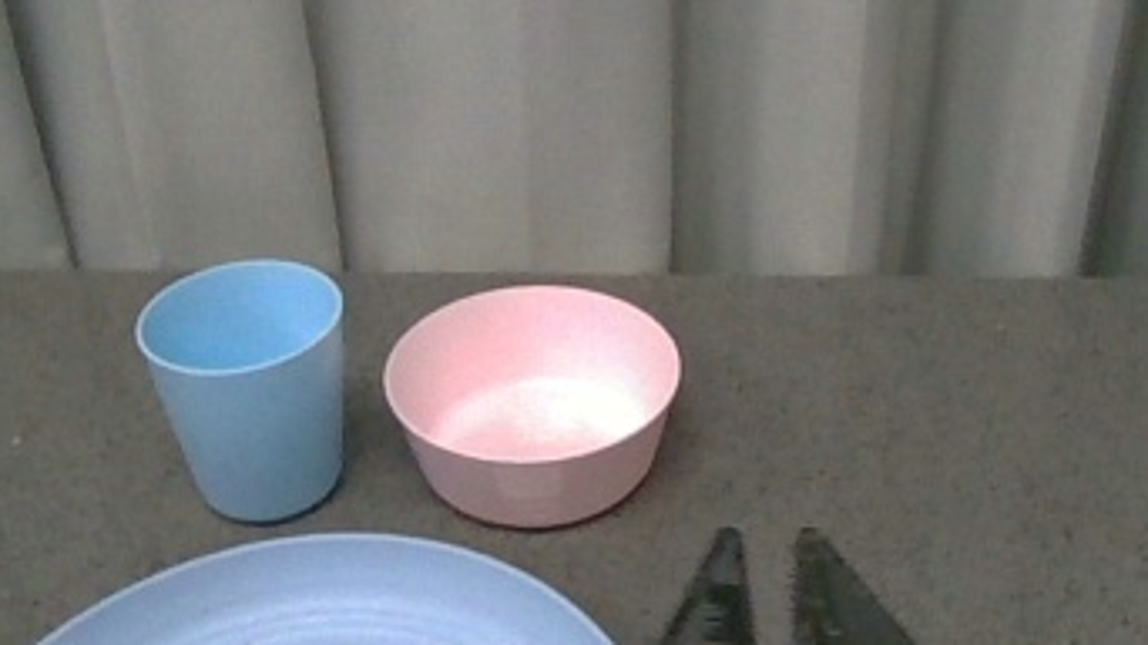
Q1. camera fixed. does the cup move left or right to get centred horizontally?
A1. right

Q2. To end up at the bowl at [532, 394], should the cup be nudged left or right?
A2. right

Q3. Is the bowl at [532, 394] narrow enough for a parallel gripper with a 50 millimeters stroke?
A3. no

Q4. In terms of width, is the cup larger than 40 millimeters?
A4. yes

